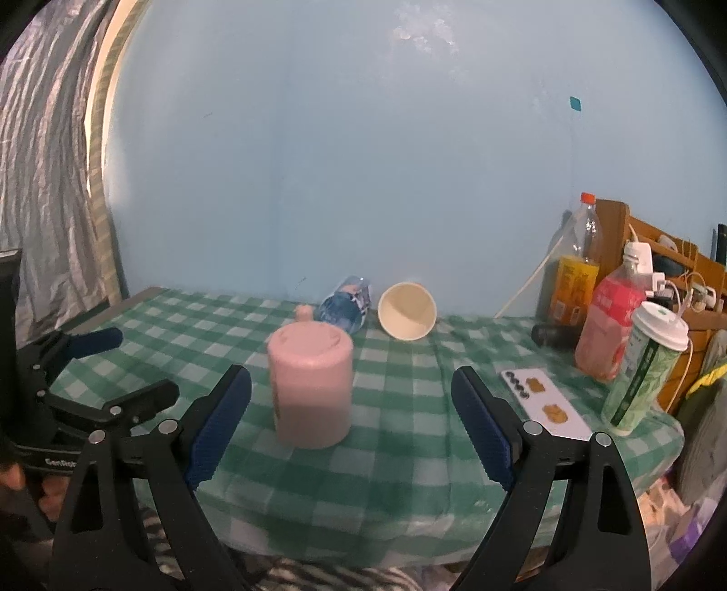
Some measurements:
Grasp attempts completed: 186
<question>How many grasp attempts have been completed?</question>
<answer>186 grasp attempts have been completed.</answer>
<question>how far apart the pink cup located at (313, 386) and the spot at (266, 119)
Reply in plain English.</question>
<answer>roughly 48.1 centimetres</answer>
<question>What depth does the camera see the checked tablecloth located at (400, 455) at? Reply in plain English.</question>
<answer>The camera is 21.2 centimetres from the checked tablecloth located at (400, 455).</answer>
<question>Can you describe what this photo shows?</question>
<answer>A table with a green and white checked cloth stands against a light blue wall, with a pink cylindrical container and a cream cup lying on its side among the things on it. Bottles and a lidded cup are grouped at the right, next to a wooden shelf. Black gripper fingers reach in from the bottom, and another black gripper is at the left edge.</answer>
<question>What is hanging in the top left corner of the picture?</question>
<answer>A shiny silver-grey curtain</answer>
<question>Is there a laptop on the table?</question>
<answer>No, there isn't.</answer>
<question>Which object lies further away from the lens, the pink cup located at (313, 386) or the spot at (466, 171)? Reply in plain English.</question>
<answer>The spot at (466, 171) lies farther out.</answer>
